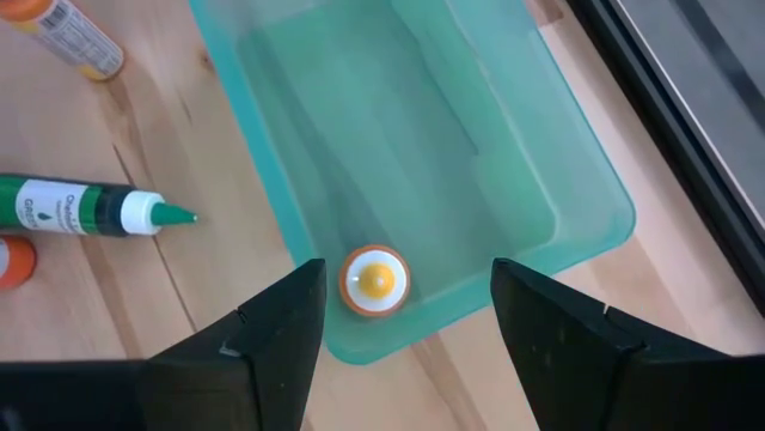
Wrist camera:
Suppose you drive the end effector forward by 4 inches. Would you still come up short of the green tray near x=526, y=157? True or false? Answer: True
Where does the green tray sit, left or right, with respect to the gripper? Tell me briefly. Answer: Right, that's it.
